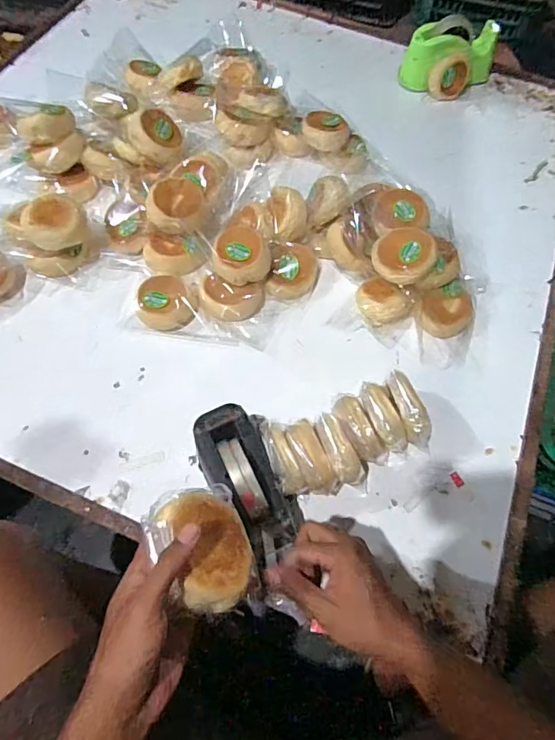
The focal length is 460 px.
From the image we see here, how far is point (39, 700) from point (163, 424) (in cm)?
31.9

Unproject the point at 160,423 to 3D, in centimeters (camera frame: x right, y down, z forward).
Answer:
(-16.5, 7.4, 67.2)

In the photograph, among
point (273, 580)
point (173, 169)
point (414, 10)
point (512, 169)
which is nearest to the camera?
point (273, 580)

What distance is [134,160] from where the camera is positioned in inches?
31.16

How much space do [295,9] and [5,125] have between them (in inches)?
29.88

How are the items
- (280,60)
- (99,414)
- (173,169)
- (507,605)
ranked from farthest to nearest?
(280,60) > (173,169) > (99,414) > (507,605)

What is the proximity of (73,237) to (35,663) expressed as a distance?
55.8 cm

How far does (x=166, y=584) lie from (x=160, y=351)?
1.378 feet

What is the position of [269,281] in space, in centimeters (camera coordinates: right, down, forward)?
(-1.2, -14.1, 73.1)

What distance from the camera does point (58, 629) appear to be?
50.3cm

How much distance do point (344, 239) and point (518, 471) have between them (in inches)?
16.57

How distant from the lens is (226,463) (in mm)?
533

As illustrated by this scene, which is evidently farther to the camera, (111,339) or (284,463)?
(111,339)

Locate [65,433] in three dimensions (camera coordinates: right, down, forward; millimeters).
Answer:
(-301, 88, 676)

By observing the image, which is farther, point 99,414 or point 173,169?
point 173,169

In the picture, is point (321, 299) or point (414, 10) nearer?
point (321, 299)

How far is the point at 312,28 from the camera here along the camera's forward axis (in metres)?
1.069

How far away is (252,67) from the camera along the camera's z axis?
0.916 metres

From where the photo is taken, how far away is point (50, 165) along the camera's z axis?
2.561 feet

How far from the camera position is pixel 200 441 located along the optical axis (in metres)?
0.564

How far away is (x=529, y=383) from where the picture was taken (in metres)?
0.686

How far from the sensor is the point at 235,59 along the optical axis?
0.916 meters

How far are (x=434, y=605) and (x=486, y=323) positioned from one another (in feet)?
1.362
